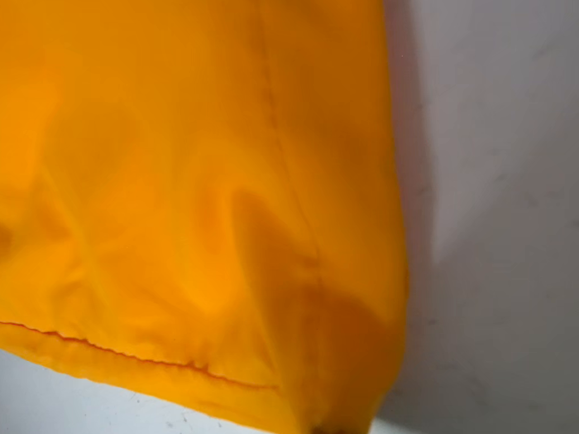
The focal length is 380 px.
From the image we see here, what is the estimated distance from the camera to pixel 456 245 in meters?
0.069

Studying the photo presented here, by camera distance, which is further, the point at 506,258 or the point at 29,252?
the point at 29,252

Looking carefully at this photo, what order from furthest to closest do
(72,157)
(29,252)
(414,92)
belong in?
(29,252) → (72,157) → (414,92)

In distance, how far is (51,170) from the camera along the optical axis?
12.1cm

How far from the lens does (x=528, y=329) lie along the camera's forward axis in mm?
66

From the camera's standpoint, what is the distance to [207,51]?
73 millimetres

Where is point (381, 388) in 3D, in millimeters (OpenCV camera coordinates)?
(22, 37, 85)

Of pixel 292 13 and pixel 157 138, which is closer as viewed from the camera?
pixel 292 13

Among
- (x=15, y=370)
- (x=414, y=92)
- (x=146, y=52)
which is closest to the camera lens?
(x=414, y=92)

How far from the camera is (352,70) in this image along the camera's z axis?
6.5 centimetres

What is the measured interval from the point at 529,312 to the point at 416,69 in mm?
46

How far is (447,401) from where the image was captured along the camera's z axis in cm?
8.2

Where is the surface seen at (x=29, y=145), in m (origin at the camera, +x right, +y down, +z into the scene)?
(-0.080, -0.021, 0.128)

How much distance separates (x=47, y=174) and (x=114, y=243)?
31 millimetres

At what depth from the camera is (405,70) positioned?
0.202ft

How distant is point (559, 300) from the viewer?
0.199ft

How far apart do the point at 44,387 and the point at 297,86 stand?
0.284 m

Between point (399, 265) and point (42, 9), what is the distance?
10.4 centimetres

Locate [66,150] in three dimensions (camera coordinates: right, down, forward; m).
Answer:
(-0.061, -0.017, 0.112)

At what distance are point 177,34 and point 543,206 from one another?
0.239 feet

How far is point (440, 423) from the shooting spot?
0.085 metres

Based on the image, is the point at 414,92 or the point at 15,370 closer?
the point at 414,92
